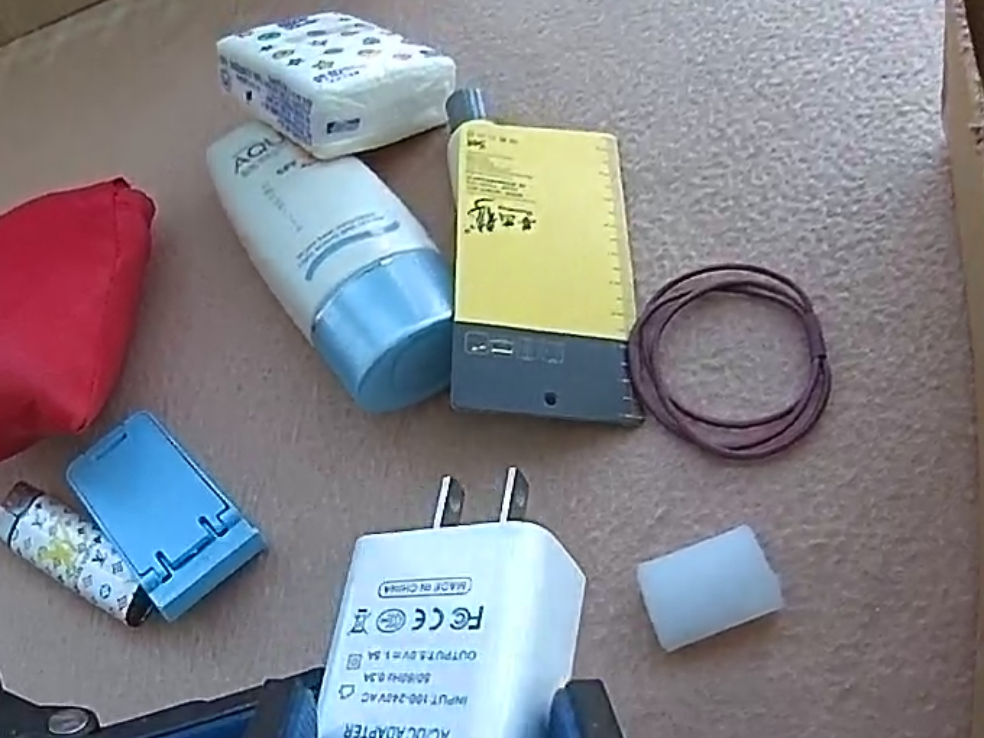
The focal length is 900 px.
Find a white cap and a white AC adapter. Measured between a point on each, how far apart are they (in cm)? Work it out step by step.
White cap: at (705, 594), depth: about 18.3 cm
White AC adapter: at (447, 703), depth: about 11.4 cm
Offset across the image: about 5.7 cm
Depth offset = 18.3 - 11.4 = 6.9 cm
Straight-line distance = sqrt(offset across the image^2 + depth offset^2) = sqrt(5.7^2 + 6.9^2) = 8.9 cm
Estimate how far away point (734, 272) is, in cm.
21.8
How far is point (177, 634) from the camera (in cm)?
24.4
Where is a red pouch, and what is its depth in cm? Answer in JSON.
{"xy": [20, 327], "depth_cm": 26.3}
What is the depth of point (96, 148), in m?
0.360
